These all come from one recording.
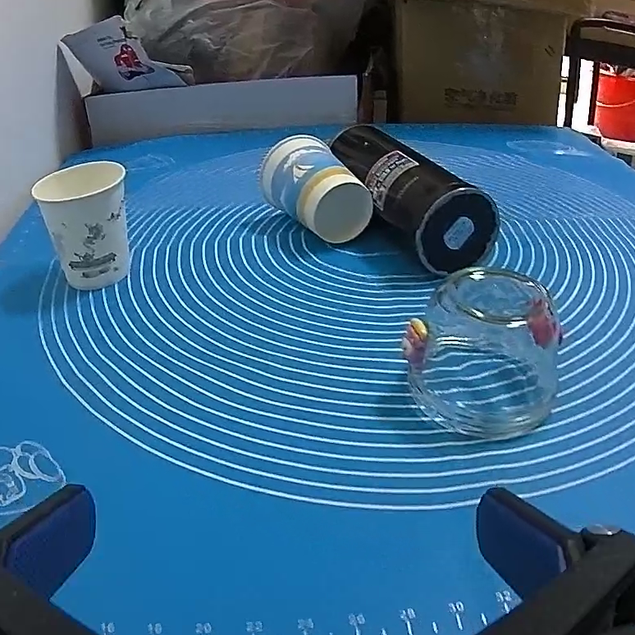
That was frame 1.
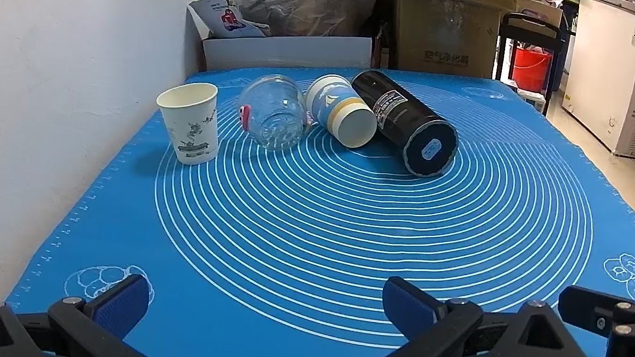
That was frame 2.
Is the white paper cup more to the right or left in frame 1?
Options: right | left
left
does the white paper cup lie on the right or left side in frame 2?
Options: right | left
left
